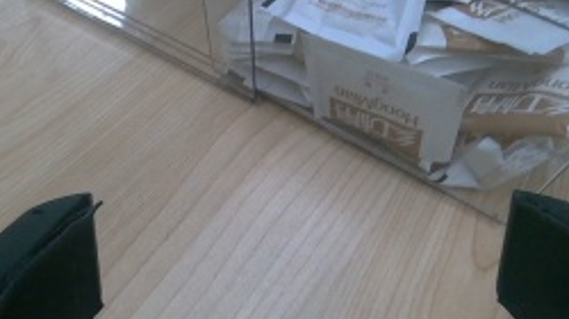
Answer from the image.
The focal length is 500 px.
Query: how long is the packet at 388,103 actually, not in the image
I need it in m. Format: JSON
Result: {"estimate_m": 0.065}
